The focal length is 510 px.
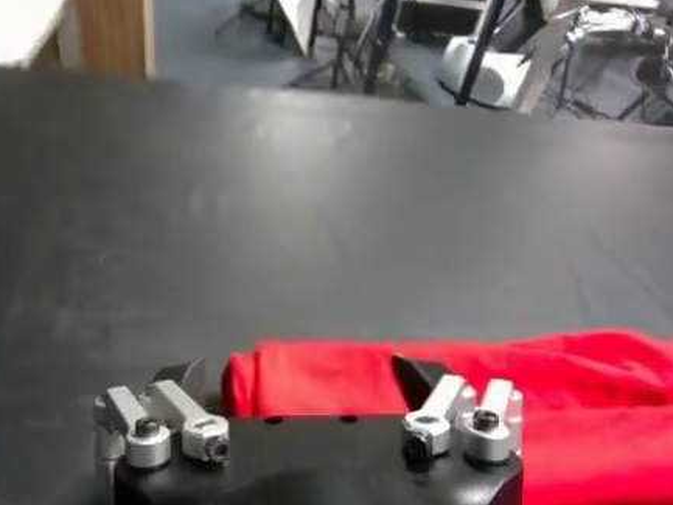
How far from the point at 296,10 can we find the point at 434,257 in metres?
2.884

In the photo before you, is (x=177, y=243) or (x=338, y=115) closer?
(x=177, y=243)

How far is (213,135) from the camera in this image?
1.506ft

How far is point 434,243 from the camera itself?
399 millimetres

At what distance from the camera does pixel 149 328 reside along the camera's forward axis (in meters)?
0.276

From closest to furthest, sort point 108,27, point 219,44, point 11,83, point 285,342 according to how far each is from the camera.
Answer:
1. point 285,342
2. point 11,83
3. point 108,27
4. point 219,44

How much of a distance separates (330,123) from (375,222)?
16.7cm

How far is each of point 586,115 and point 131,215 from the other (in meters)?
3.126

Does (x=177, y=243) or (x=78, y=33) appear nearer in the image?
(x=177, y=243)

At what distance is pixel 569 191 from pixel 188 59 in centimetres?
254.7

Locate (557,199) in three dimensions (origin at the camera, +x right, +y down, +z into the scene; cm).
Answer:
(20.1, -4.9, 49.6)

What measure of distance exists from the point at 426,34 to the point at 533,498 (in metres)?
3.894

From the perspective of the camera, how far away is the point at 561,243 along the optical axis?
1.441 feet

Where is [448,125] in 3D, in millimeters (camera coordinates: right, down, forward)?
(122, -141, 584)

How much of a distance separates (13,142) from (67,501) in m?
0.309

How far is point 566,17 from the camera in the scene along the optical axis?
1622 millimetres

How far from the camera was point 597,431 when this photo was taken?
0.255m

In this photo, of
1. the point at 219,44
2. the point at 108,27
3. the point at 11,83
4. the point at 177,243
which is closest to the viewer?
the point at 177,243

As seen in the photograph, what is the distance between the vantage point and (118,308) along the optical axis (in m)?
0.282

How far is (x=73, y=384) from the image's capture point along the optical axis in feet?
0.781

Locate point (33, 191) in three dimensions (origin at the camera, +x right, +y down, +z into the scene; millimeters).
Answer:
(-217, -43, 345)

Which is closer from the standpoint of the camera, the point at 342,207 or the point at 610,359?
the point at 610,359

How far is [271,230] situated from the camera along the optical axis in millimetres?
368
